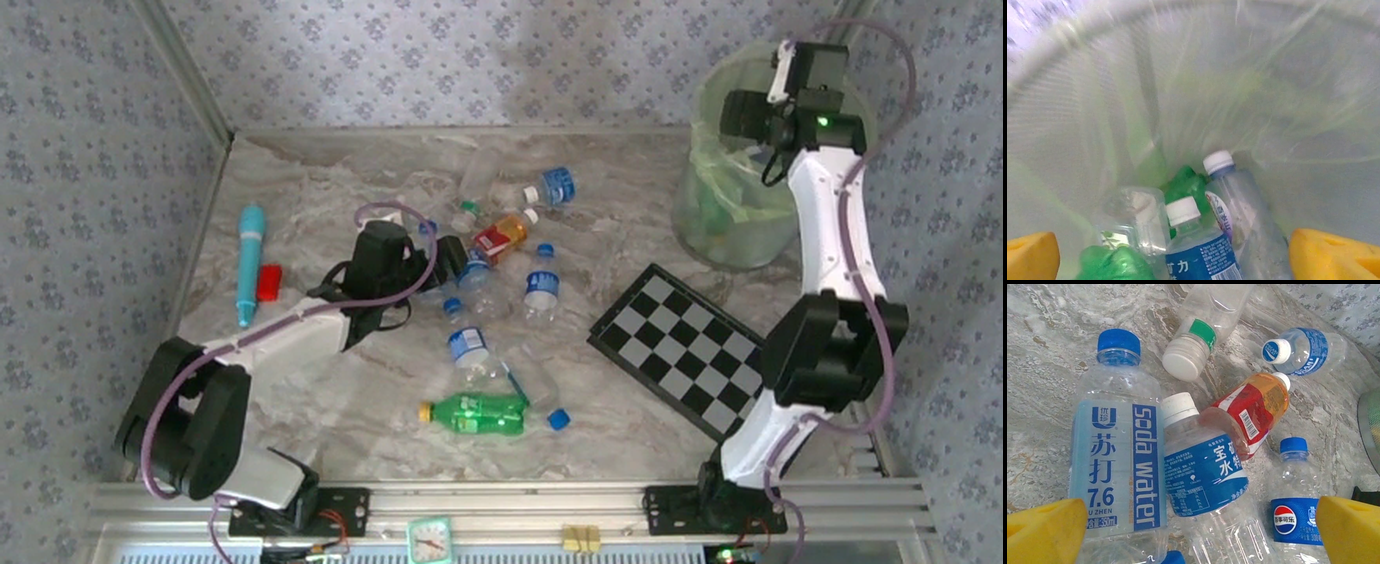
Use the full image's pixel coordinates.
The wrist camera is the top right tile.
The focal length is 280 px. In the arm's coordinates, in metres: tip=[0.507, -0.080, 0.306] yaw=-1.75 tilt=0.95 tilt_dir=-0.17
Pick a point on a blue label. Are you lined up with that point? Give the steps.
Blue label: pixel (1200, 261)
Spot straight below the gripper: (1177, 274)
Gap right in the image ≈ 0.020 m
Gap up in the image ≈ 0.009 m
Image right, in the arm's axes = (cos(yaw), sin(yaw)) = (cos(-1.75), sin(-1.75)) = (-0.178, -0.984)
Image up, in the arm's axes = (-sin(yaw), cos(yaw)) = (0.984, -0.178)
Move = gap right × image right + gap up × image up = 0.020 × (-0.178, -0.984) + 0.009 × (0.984, -0.178) = (0.005, -0.021) m
Goal = tip + move = (0.507, -0.080) + (0.005, -0.021) = (0.512, -0.101) m
Distance to move = √(0.005² + (-0.021)²) = 0.022 m
Lined up (within 0.02 m)? 0.022 ≥ 0.02, so no
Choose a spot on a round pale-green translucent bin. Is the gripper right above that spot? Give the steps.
Round pale-green translucent bin: pixel (1085, 27)
Spot straight below the gripper: (1177, 274)
Gap right in the image ≈ -0.044 m
Gap up in the image ≈ 0.106 m
Image right, in the arm's axes = (cos(yaw), sin(yaw)) = (cos(-1.75), sin(-1.75)) = (-0.178, -0.984)
Image up, in the arm's axes = (-sin(yaw), cos(yaw)) = (0.984, -0.178)
Move = gap right × image right + gap up × image up = -0.044 × (-0.178, -0.984) + 0.106 × (0.984, -0.178) = (0.112, 0.024) m
Goal = tip + move = (0.507, -0.080) + (0.112, 0.024) = (0.619, -0.056) m
Distance to move = √(0.112² + 0.024²) = 0.115 m
Lined up (within 0.02 m)? 0.115 ≥ 0.02, so no
